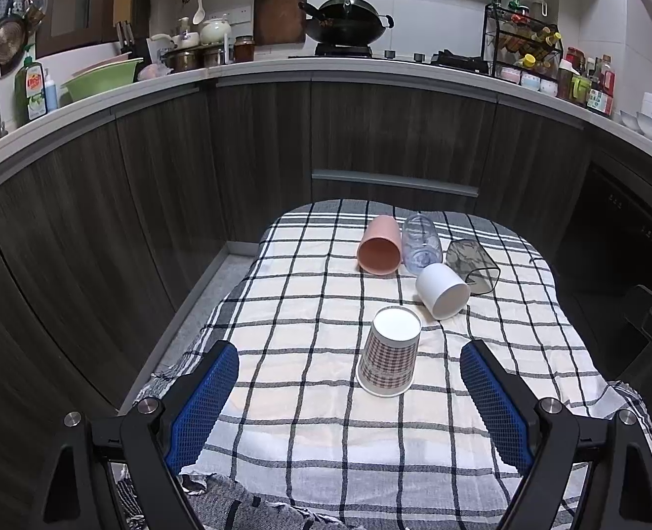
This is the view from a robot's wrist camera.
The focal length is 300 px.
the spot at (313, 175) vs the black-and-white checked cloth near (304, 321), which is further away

the spot at (313, 175)

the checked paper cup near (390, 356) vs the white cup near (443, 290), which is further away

the white cup

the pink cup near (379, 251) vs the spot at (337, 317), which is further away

the pink cup near (379, 251)

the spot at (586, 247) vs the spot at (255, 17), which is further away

the spot at (255, 17)

